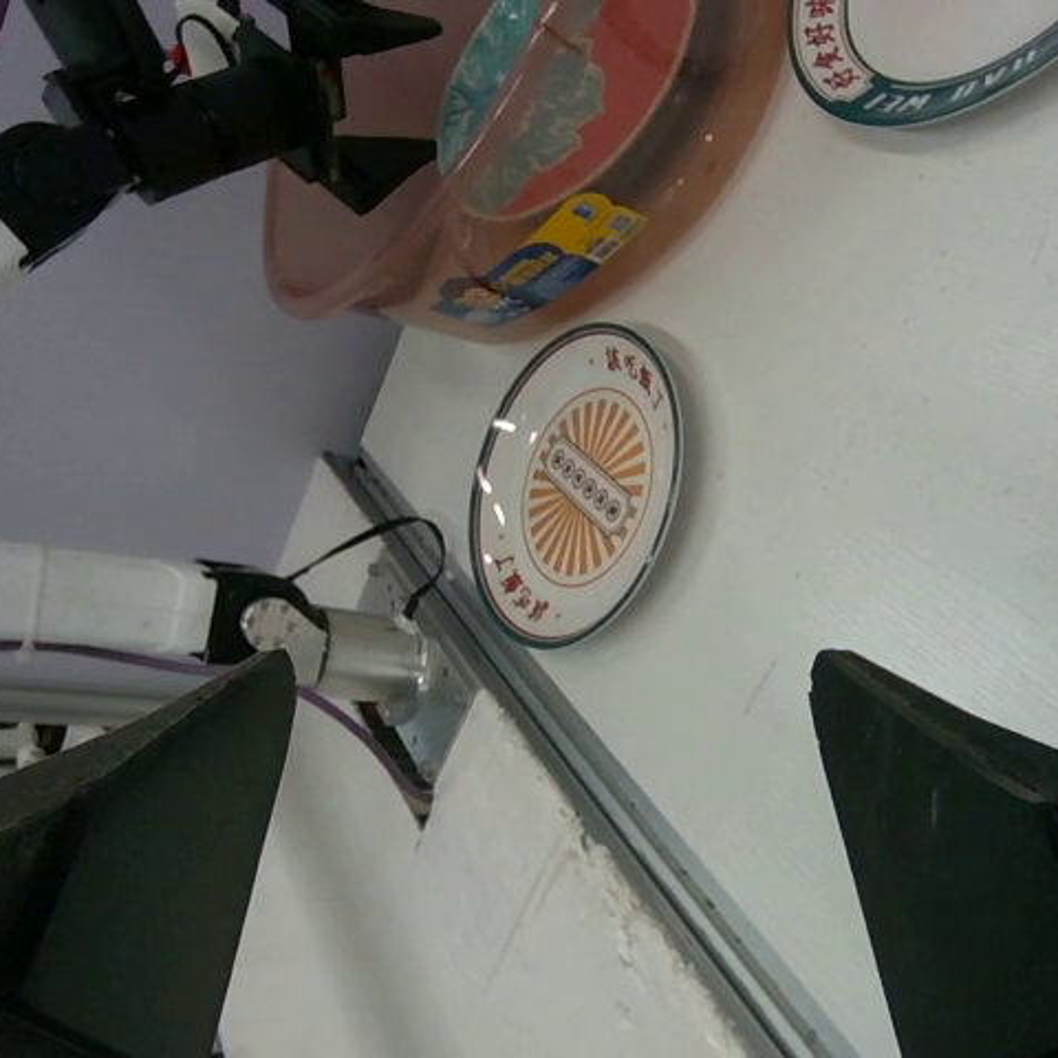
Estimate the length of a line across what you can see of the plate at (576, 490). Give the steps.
Real size ≈ 19.4 cm
Opposite edges: (523, 643), (627, 331)
Size in the image = √((627 - 523)² + (643 - 331)²) = 329 px
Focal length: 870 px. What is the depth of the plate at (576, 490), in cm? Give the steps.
Distance = focal length × real size / size in the image = 870 × 19.4 / 329 = 51.3 cm
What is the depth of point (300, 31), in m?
0.49
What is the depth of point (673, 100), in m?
0.45
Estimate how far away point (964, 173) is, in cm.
36.8
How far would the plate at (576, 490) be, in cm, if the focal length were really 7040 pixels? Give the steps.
Distance = focal length × real size / size in the image = 7040 × 19.4 / 329 = 415.1 cm
